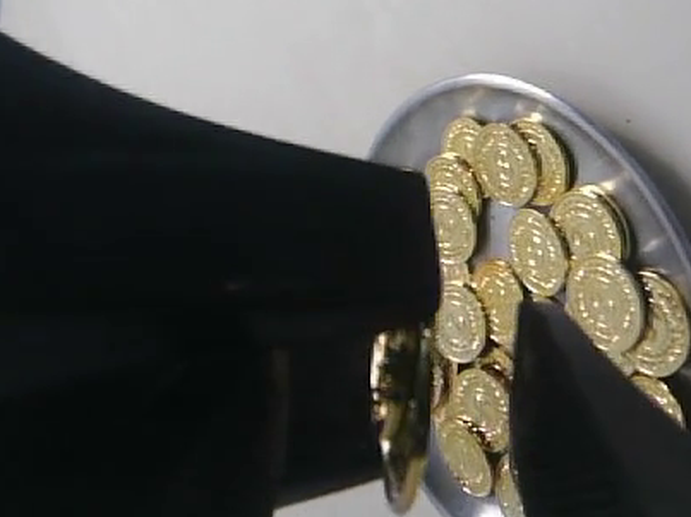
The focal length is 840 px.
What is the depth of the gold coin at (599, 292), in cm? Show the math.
Actual span ≈ 3.4 cm
Endpoints: (573, 262), (637, 338)
Apparent span = √((637 - 573)² + (338 - 262)²) = 99 px
Depth = focal length × actual span / apparent span = 840 × 3.4 / 99 = 28.8 cm
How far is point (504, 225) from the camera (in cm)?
33.9
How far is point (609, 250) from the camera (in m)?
0.287
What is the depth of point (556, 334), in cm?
10.5
